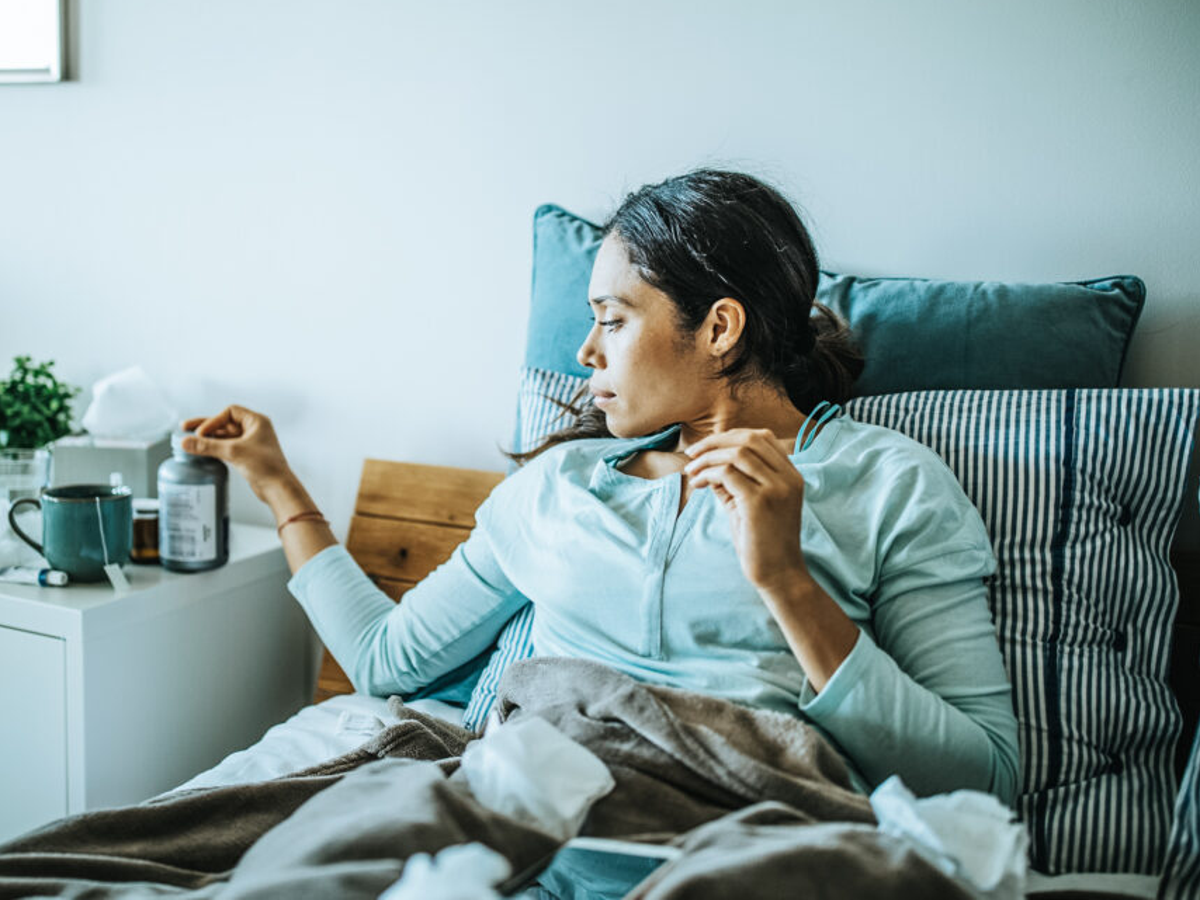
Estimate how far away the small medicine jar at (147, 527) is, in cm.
149.3
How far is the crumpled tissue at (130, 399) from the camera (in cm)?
168.2
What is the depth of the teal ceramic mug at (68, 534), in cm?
137.0
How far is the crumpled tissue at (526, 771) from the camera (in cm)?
80.1
